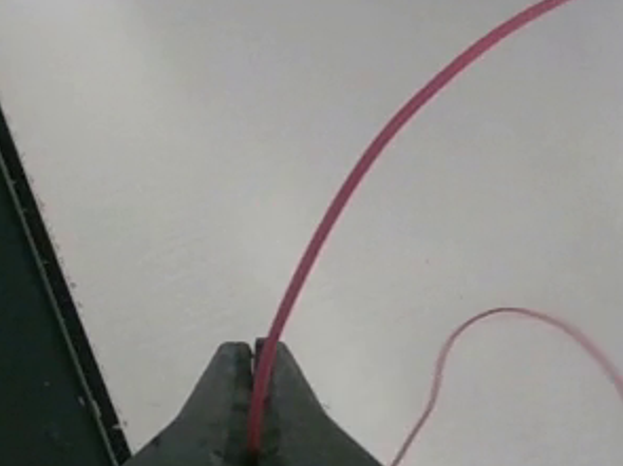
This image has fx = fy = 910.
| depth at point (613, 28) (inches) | 13.1 |
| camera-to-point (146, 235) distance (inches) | 12.1 |
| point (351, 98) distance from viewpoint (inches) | 12.7 |
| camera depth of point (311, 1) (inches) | 13.2 |
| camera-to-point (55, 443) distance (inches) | 11.3 |
